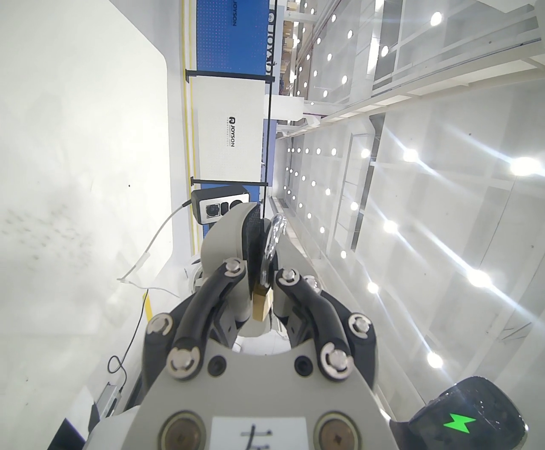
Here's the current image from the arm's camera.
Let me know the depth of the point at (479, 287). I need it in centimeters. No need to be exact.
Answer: 355 centimeters
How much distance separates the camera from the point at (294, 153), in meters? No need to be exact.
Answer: 8.37 meters
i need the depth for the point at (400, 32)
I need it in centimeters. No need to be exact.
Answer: 455 centimeters
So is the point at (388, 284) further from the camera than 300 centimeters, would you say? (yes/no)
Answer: yes
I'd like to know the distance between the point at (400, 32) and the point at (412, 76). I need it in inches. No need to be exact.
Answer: 50 inches
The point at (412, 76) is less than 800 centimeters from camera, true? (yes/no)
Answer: yes
